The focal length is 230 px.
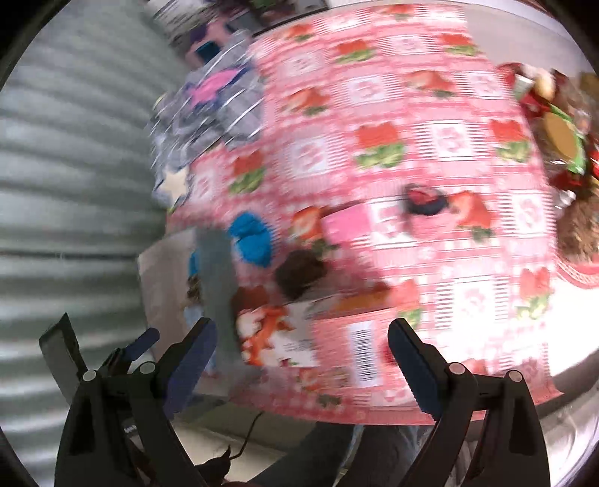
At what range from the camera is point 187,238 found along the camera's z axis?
38.4cm

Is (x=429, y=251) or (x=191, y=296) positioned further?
(x=191, y=296)

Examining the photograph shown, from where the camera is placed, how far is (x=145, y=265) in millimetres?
409

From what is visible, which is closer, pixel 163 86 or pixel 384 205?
pixel 384 205

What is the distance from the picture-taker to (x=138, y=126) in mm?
735

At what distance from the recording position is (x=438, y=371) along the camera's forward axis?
0.218 ft

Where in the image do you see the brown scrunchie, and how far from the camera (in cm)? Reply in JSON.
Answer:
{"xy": [299, 274], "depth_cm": 30.1}

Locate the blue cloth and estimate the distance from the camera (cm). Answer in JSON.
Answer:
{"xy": [251, 240], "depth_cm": 34.1}

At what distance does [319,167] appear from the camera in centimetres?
35.9

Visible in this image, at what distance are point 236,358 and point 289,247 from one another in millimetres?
204

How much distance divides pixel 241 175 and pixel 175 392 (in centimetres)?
41.3

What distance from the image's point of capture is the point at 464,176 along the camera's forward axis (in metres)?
0.271

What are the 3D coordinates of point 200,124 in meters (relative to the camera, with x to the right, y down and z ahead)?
(-0.212, -0.270, 0.391)

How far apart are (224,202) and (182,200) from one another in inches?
5.49

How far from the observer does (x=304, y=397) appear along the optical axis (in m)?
0.342

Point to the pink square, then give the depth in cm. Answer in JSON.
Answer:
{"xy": [346, 224], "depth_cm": 32.2}

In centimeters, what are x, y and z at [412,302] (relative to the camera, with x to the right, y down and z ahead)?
(16.0, 7.0, 30.1)

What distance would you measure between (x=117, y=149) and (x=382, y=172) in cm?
99.6

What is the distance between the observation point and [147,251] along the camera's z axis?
397 mm
